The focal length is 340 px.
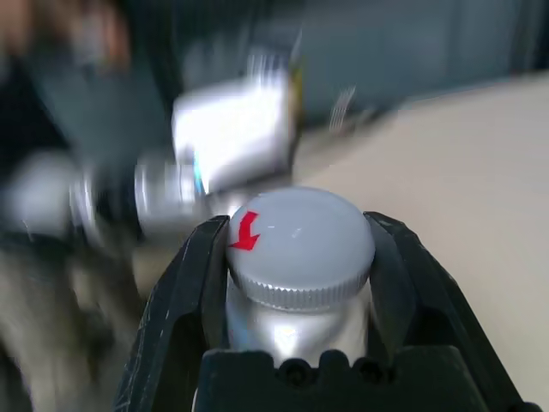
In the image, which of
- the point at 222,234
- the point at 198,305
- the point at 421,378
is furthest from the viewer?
the point at 222,234

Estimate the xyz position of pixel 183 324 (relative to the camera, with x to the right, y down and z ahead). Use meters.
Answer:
(-0.020, 0.027, 0.078)

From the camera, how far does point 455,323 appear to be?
0.08m

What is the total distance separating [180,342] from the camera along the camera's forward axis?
7.7 cm

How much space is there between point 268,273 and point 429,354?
5.0 cm

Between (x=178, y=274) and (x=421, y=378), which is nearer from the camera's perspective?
(x=421, y=378)

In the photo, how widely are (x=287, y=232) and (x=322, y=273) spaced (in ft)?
0.06

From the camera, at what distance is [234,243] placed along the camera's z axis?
0.11 metres

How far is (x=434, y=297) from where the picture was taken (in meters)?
0.08

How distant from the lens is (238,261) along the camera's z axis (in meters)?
0.10

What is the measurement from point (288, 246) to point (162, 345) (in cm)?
4.8

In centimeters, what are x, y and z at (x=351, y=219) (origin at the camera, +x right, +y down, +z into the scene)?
(2.9, 0.4, 11.7)

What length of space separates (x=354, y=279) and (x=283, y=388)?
50 millimetres

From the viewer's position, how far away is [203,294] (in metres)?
0.08

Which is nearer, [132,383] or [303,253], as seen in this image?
[132,383]

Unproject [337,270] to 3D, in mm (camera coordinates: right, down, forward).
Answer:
(21, 19, 101)

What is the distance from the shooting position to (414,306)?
0.271ft

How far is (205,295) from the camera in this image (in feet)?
0.28

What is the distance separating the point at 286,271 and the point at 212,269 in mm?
22

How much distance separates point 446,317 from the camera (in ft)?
0.26

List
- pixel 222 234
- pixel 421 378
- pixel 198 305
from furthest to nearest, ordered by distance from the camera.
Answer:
pixel 222 234, pixel 198 305, pixel 421 378

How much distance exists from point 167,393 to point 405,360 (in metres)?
0.05

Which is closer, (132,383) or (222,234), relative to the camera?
(132,383)
